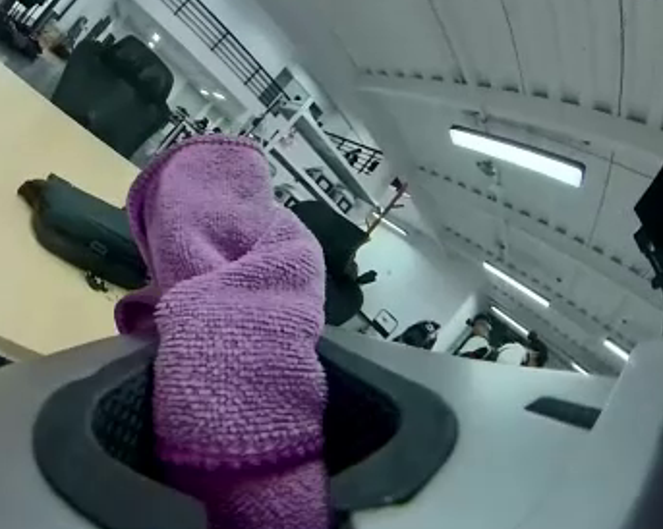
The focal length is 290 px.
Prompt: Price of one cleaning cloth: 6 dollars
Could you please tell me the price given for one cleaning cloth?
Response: 6 dollars

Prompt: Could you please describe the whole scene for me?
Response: A purple cloth stands up close to the camera, in front of a dark-rimmed opening in a pale grey surface. Behind it are a light yellowish tabletop with a dark elongated object on it, a black chair and some shelving. The view is tilted, showing a large indoor space with a white ceiling and a few people in the background.

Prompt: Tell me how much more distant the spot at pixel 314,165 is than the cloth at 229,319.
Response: Something like 303.1 centimeters.

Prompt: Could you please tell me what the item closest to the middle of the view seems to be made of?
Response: It seems to be made of a soft, fluffy terry or microfibre fabric.

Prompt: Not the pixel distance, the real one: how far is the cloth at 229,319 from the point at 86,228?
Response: The distance is about 41.4 centimeters.

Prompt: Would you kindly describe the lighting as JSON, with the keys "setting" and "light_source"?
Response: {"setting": "indoor", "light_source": "long bright ceiling lights"}

